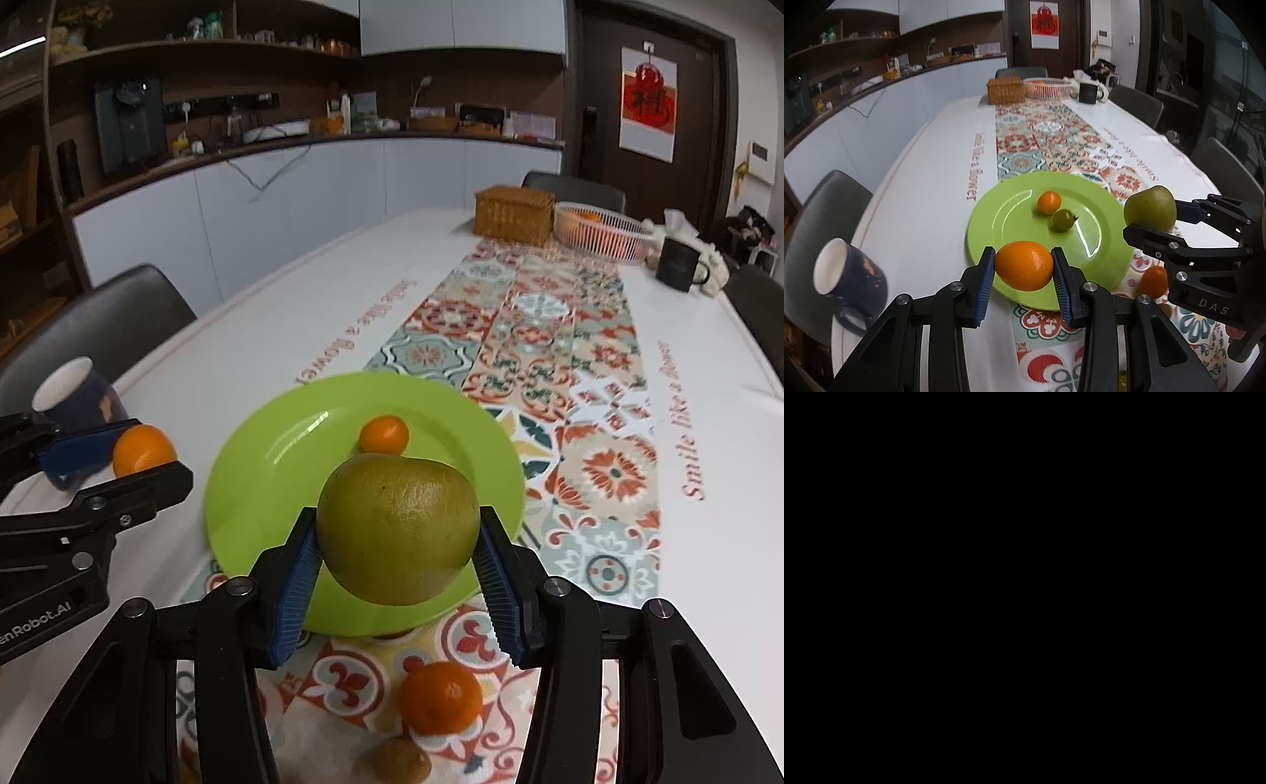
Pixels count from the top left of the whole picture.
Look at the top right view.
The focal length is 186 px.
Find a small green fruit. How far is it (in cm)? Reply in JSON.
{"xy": [1063, 220], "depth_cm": 23.1}
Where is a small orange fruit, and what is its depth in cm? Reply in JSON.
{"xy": [1048, 203], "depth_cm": 24.7}
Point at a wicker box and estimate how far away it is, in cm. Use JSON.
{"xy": [1006, 90], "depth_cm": 66.5}
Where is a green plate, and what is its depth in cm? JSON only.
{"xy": [1103, 259], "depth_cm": 20.3}
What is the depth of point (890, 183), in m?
0.354
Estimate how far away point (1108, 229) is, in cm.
23.5
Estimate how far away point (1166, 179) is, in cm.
33.0
